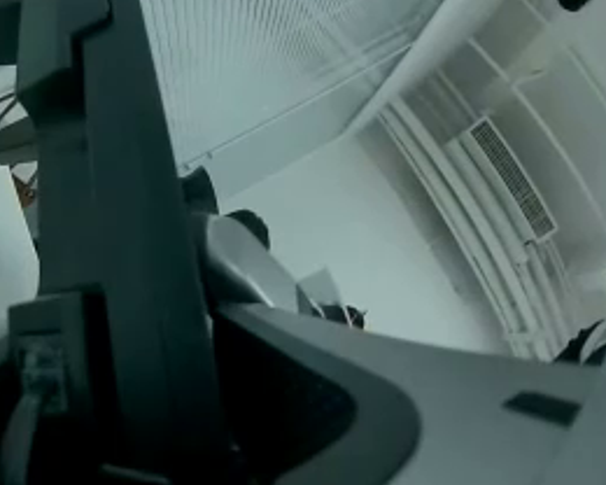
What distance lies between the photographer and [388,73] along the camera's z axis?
180.8cm

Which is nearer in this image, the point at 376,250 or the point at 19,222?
the point at 19,222

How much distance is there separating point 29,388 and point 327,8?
1038mm

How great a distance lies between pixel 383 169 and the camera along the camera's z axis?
2.715 metres

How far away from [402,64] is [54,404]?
6.507 feet

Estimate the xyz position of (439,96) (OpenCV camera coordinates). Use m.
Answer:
(1.017, -0.947, 2.514)

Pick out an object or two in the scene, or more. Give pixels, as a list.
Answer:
- telephone (103, 234)

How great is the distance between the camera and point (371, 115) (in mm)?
2456

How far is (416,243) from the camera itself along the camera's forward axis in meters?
2.749

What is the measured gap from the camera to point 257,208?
7.677 feet

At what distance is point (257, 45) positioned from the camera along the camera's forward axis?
81.0cm

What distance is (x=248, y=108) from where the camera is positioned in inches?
44.54

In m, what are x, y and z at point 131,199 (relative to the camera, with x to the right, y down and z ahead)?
(-0.041, -0.009, 0.079)

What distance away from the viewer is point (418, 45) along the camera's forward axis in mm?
1617

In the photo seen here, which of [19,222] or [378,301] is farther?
[378,301]

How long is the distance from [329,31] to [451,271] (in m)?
2.239

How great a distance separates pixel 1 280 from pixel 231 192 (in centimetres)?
203.8

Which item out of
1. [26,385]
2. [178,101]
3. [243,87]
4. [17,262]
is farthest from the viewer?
[243,87]
